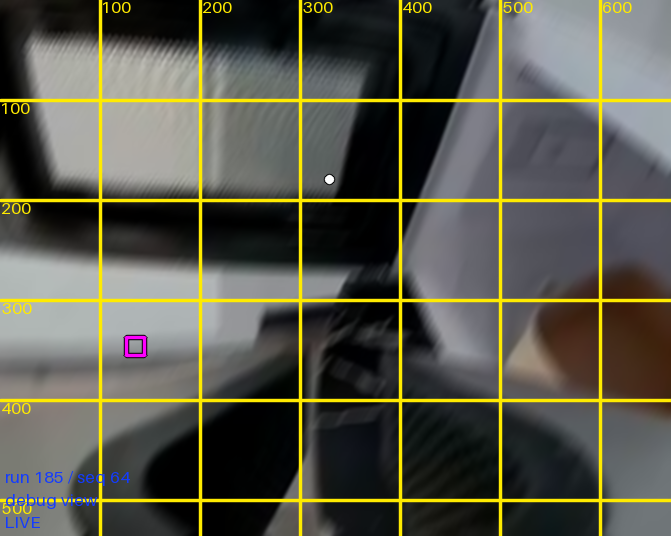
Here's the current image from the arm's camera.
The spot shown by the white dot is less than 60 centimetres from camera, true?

Yep.

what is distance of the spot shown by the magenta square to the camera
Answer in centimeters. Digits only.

91.0

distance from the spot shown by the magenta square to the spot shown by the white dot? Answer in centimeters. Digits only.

84.0

